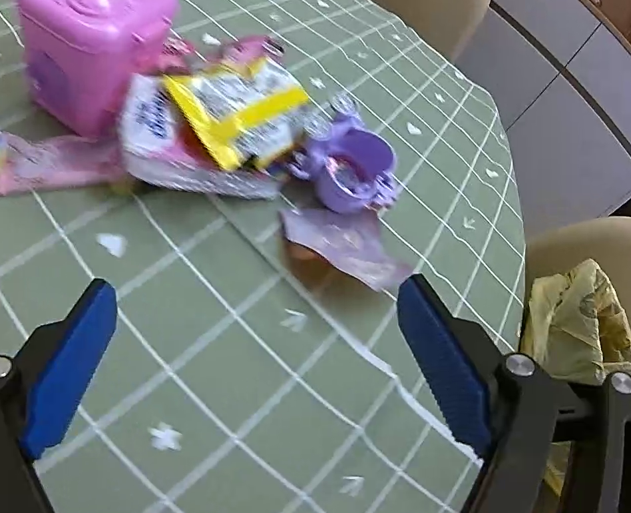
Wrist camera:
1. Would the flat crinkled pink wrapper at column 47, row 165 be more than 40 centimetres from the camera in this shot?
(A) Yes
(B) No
B
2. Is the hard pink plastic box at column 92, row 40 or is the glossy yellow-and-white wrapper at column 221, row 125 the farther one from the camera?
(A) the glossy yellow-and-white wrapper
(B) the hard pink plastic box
A
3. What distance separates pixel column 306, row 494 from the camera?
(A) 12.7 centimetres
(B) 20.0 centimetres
B
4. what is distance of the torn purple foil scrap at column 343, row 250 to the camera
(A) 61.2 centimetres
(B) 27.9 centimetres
B
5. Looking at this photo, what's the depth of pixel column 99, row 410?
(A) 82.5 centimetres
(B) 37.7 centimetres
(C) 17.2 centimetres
C
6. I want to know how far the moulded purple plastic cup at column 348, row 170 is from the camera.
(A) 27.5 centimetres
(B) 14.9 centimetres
A
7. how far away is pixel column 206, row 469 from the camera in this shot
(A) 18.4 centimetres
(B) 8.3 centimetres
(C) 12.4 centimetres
A
